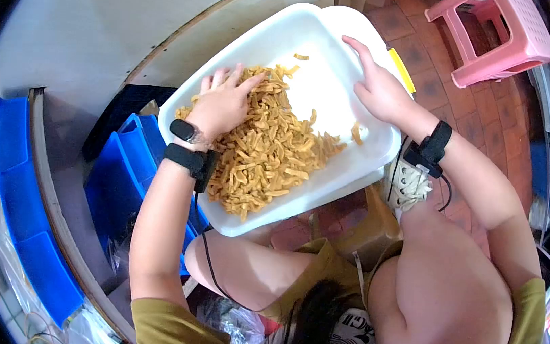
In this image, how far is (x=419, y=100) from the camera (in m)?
0.60

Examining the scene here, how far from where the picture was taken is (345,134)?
1.374 feet

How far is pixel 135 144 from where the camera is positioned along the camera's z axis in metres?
0.46

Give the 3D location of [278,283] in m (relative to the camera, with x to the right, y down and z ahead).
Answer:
(0.006, 0.231, 0.388)

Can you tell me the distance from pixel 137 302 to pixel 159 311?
0.03m

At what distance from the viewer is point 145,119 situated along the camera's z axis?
1.583 feet

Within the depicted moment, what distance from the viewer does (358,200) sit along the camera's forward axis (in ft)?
2.38

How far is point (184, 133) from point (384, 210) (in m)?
0.51

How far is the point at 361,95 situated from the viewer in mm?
270

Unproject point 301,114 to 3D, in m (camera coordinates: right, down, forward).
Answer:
(0.057, -0.124, 0.435)

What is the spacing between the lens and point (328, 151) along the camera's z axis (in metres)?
0.42

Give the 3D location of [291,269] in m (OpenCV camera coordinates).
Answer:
(0.034, 0.214, 0.419)

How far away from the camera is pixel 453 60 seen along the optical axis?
514 mm

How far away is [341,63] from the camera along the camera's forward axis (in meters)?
0.38
